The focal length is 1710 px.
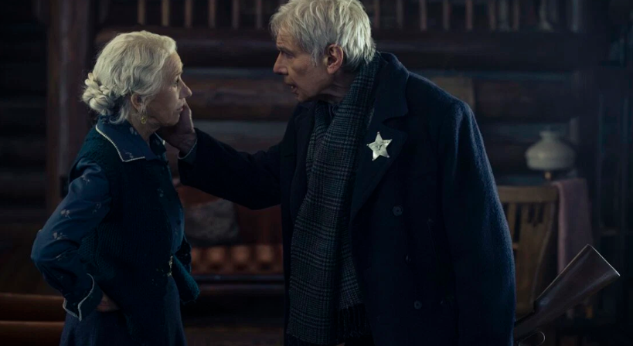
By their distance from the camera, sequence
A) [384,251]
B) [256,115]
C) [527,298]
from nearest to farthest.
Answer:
[384,251], [527,298], [256,115]

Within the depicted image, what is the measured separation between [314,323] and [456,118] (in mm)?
741

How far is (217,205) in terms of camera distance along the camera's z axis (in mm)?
10934

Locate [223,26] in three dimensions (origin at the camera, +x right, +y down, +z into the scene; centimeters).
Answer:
(-67, -106, 1234)

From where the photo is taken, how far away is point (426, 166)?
15.1ft

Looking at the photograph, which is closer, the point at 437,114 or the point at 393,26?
the point at 437,114

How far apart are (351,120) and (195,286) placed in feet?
2.55

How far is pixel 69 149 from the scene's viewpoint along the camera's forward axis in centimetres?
1128

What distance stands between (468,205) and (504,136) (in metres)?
8.16

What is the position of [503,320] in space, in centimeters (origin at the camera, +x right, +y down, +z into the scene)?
(50, 40, 460)

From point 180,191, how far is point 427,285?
6859 mm

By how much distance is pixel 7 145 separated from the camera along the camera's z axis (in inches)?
561

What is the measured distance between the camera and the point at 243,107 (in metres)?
11.9

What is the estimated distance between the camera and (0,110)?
46.6ft

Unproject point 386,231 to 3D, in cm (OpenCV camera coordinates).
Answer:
(19, 16, 459)

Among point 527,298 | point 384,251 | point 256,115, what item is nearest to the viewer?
point 384,251

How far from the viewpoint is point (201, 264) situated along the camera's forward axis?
1033cm

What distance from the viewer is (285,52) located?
194 inches

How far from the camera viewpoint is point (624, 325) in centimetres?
1044

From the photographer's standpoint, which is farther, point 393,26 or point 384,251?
point 393,26

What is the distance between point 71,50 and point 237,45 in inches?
45.3

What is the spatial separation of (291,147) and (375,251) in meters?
0.83

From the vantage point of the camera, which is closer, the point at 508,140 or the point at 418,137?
the point at 418,137
